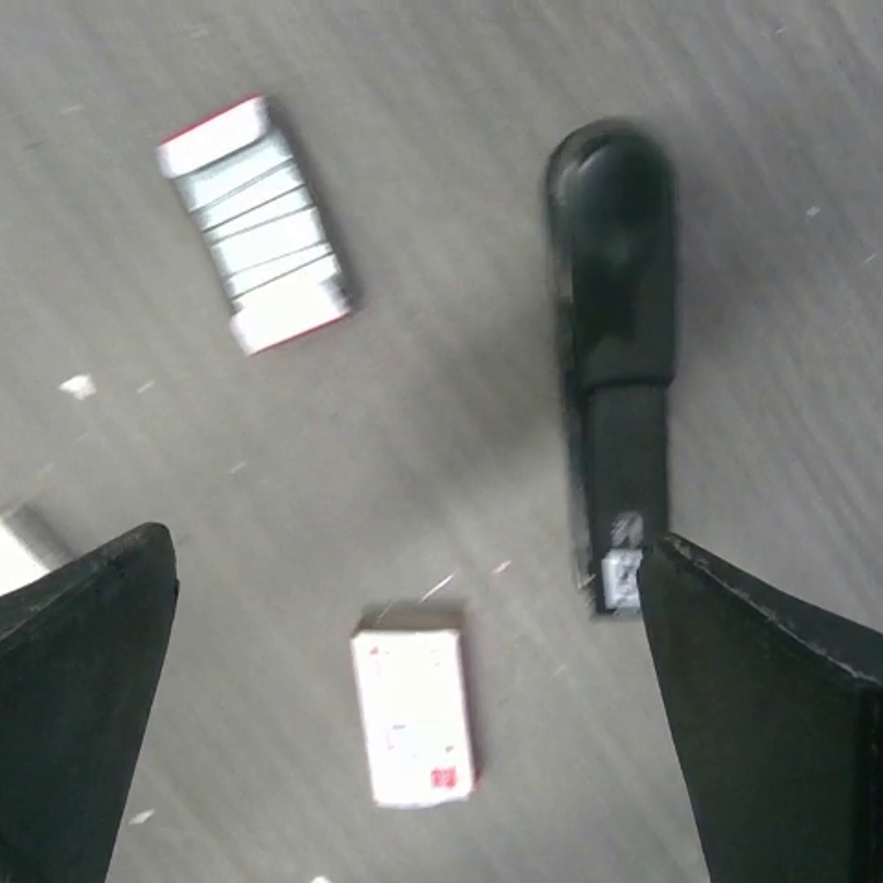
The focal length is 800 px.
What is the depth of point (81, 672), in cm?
10.7
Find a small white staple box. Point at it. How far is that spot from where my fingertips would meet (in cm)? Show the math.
Where the fingertips would meet: pixel (404, 548), depth ≈ 14.9 cm
Small white staple box: pixel (405, 648), depth ≈ 28.0 cm
Ahead = object depth - fingertip depth = 28.0 - 14.9 = 13.1 cm
Right of the fingertips ≈ -0.2 cm
Down from the fingertips ≈ 5.1 cm
Distance = √(ahead² + right² + down²) = √(13.1² + (-0.2)² + 5.1²) = 14.1 cm
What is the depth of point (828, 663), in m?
0.083
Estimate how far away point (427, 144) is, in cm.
25.7
